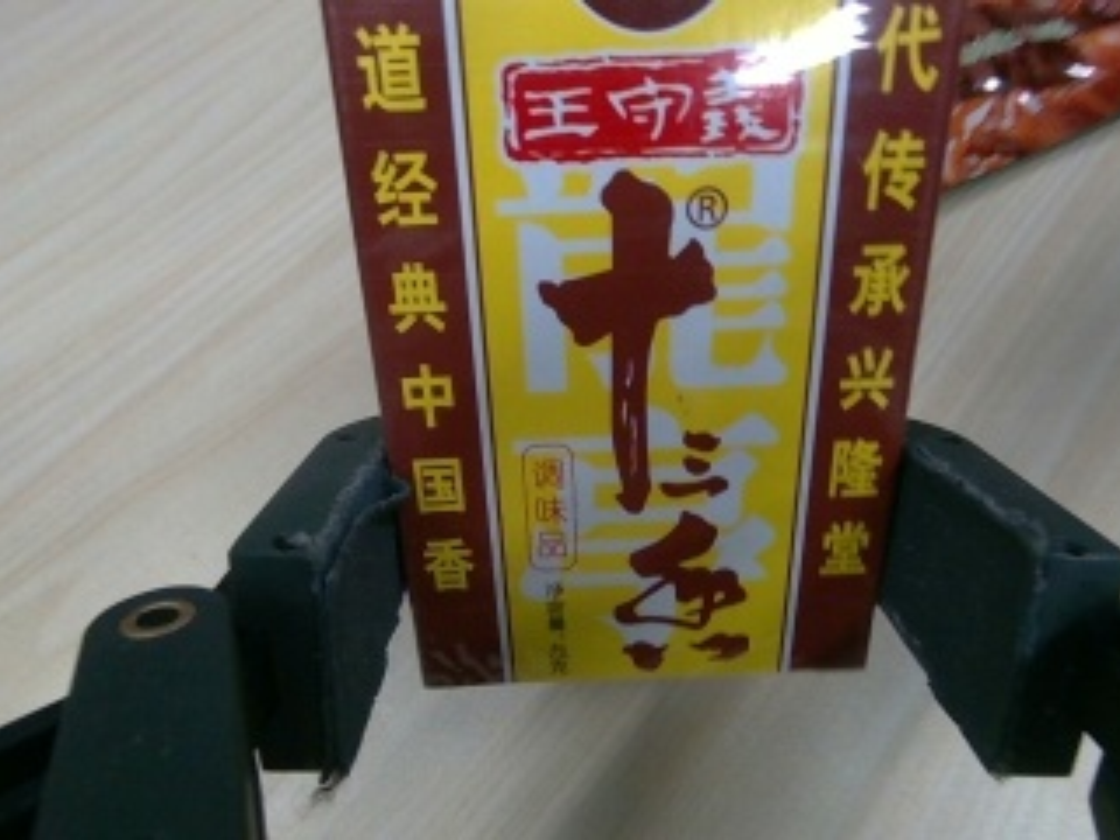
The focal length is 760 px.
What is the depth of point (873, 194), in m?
0.072
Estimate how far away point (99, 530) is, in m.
0.174
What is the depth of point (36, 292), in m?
0.216
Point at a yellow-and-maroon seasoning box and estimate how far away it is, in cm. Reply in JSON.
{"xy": [645, 169], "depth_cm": 7.1}
